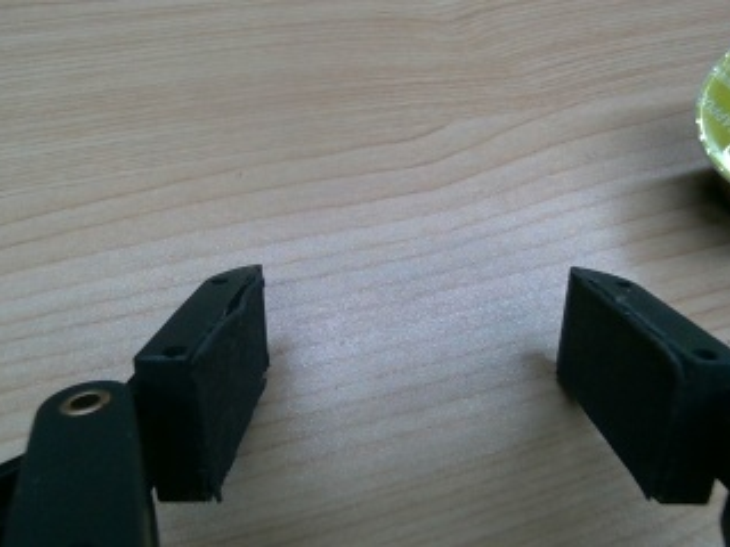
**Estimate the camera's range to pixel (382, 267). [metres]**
0.118 m.

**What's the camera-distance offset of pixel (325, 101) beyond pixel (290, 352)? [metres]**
0.039 m.

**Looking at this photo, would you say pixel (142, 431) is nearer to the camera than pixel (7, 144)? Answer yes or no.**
Yes.

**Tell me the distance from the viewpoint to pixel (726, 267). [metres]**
0.119 m.

